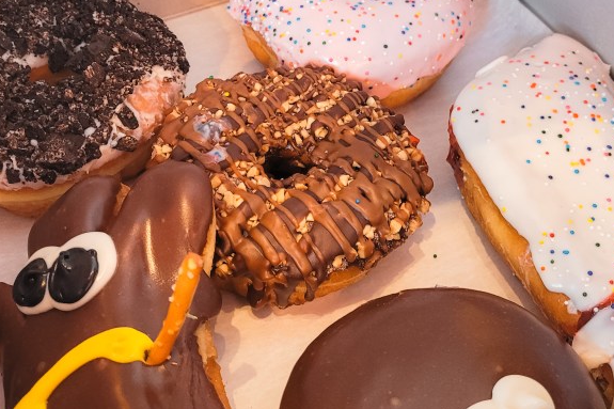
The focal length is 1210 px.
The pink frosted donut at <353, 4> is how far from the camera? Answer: 47.1 centimeters
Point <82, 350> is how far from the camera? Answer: 34.4 centimeters
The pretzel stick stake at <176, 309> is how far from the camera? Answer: 34.5 centimeters
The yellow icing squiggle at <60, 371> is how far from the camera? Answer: 34.3 centimeters
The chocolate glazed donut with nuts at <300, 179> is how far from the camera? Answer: 40.7 centimeters
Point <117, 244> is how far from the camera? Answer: 36.3 centimeters
